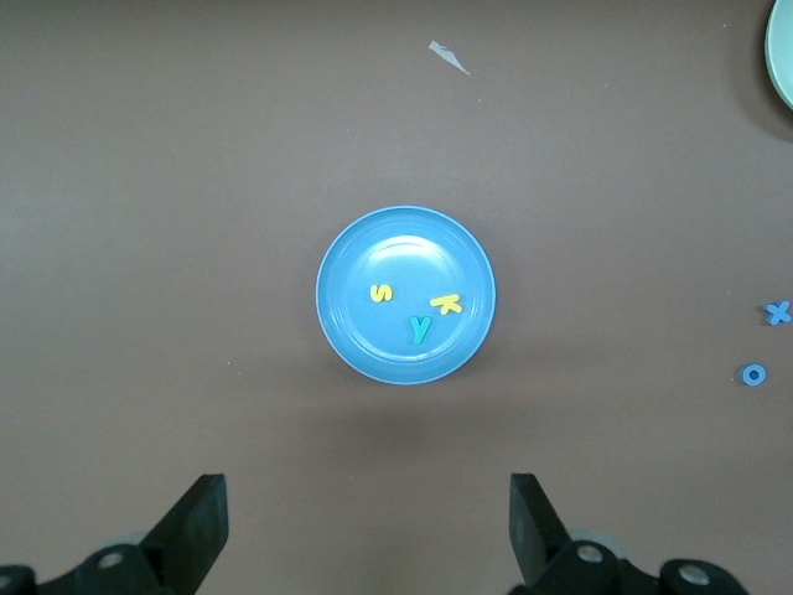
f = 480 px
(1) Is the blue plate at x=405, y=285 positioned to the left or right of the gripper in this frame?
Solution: Right.
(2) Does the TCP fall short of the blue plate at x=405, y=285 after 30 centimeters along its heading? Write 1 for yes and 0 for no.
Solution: 1
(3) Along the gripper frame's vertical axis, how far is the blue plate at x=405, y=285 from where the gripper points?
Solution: 4.8 centimeters up.
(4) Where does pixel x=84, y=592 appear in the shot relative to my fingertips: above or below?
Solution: Below.
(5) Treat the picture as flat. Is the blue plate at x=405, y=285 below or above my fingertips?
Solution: Above.
